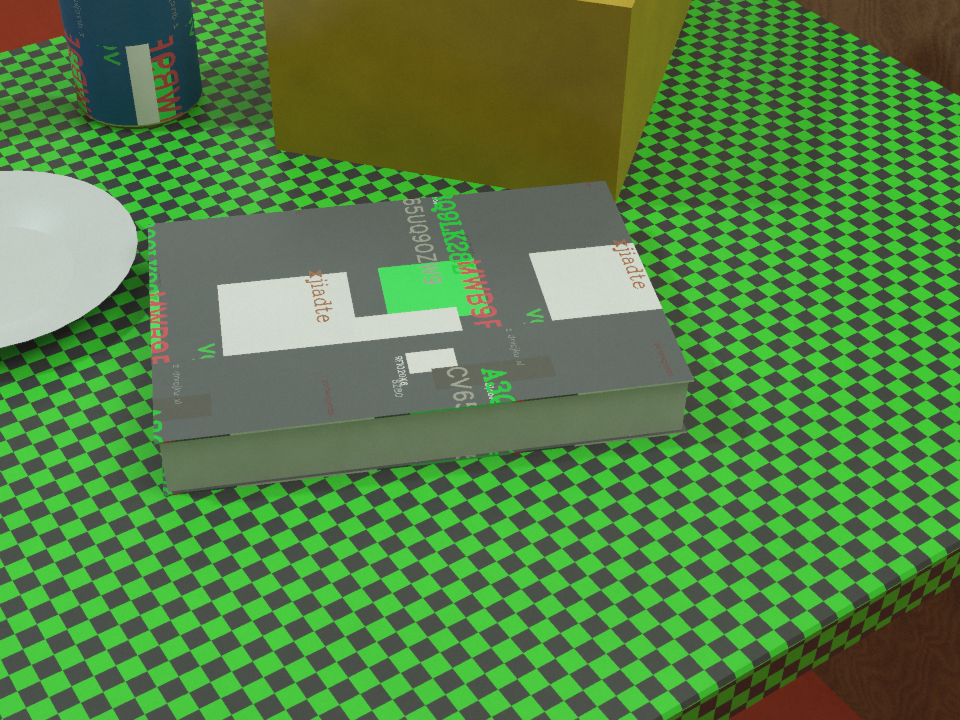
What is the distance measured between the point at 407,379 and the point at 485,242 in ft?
0.36

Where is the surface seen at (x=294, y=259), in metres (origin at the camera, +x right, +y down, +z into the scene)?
(-0.091, -0.049, 0.724)

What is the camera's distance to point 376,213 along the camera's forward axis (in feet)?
2.48

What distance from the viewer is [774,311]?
0.75 meters

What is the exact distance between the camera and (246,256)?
0.72 meters

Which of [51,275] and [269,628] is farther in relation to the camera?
[51,275]

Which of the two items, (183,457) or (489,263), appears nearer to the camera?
(183,457)

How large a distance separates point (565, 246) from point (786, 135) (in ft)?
0.70

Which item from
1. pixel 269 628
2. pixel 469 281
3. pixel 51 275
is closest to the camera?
pixel 269 628

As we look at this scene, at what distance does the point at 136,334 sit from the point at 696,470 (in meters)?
0.28

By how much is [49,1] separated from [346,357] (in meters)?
2.27

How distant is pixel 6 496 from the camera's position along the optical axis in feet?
2.12

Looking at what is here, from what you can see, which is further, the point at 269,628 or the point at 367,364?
the point at 367,364

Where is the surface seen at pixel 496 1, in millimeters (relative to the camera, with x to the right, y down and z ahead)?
(8, -184, 759)

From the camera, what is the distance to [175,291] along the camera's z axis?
2.308ft

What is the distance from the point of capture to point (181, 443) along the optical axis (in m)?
0.63

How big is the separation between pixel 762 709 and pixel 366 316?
3.279 ft

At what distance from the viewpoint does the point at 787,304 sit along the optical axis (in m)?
0.75

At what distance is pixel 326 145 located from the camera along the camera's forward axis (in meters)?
0.85

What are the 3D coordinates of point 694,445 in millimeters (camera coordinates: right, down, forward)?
(98, 39, 674)

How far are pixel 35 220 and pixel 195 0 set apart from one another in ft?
0.89

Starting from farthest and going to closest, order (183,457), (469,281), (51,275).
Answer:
(51,275)
(469,281)
(183,457)

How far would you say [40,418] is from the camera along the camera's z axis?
683mm
